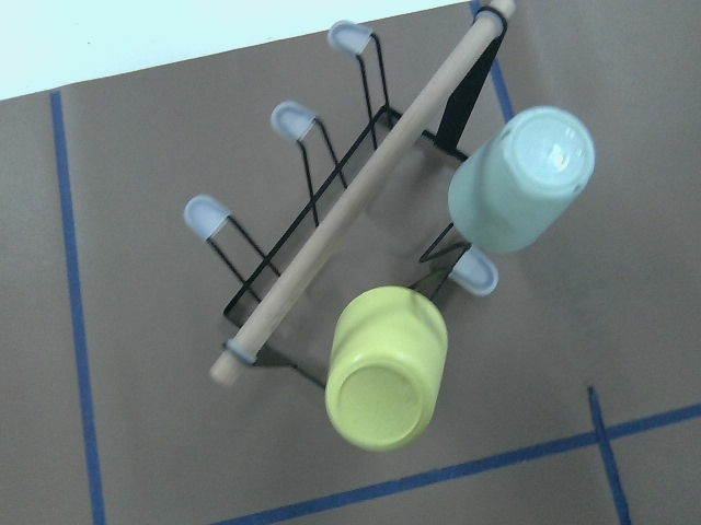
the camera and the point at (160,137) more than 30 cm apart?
yes
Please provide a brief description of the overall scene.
A wire rack with a wooden rod and pale-tipped prongs stands on a grey surface marked with lines of blue tape. A yellow-green cup and a pale blue-green cup are held upside down on the rack. A bright white area is visible along the top of the view.
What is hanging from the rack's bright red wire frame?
The wire frame is black, not red; cups hang on it.
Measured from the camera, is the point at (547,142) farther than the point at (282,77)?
no
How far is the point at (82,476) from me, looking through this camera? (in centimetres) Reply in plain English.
Along the camera's viewing axis, the point at (82,476) is 41.4 cm out.
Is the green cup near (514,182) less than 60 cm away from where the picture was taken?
yes
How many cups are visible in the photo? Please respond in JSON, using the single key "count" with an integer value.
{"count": 2}
